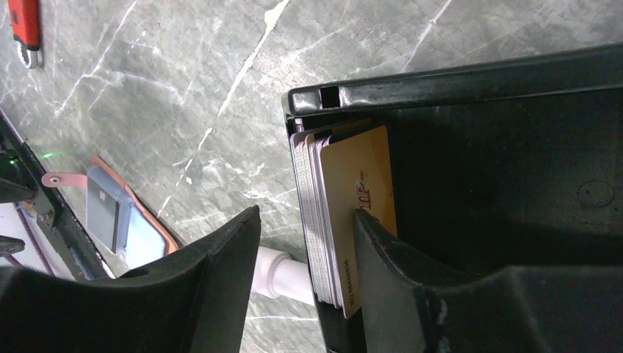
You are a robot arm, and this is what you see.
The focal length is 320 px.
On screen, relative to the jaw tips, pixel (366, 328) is lower.
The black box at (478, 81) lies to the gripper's right.
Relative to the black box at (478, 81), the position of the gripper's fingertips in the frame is lower.
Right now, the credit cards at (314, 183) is 2.2 centimeters from the gripper tips.
